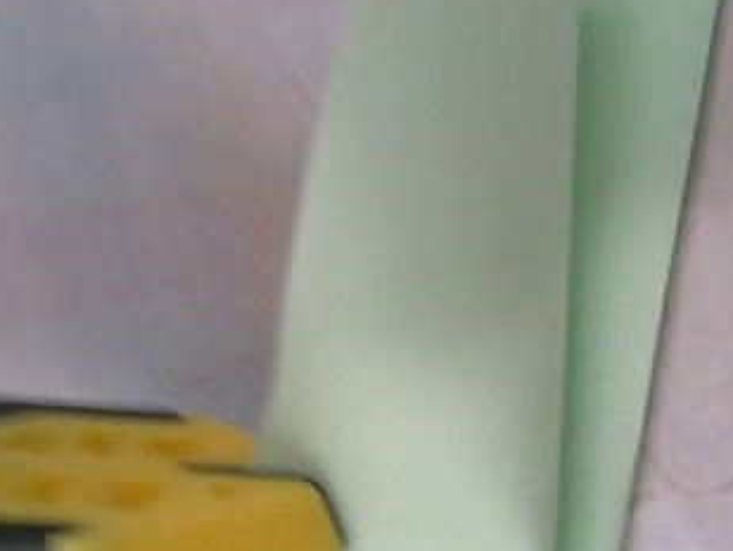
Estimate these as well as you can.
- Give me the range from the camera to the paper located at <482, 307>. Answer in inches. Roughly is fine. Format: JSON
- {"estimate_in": 5}
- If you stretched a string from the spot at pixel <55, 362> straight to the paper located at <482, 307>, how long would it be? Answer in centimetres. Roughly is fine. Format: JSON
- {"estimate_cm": 18}
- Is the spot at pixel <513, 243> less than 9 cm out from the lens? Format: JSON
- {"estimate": false}
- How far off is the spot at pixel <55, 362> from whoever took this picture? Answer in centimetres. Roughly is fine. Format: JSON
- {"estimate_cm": 28}
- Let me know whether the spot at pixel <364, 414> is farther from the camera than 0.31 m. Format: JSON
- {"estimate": false}
